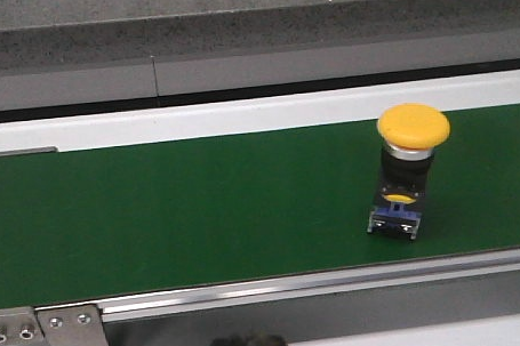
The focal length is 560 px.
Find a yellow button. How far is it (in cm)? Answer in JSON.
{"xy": [410, 126], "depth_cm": 31.2}
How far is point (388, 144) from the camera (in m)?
0.32
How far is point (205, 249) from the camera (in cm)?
34.7
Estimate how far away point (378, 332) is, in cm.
38.6
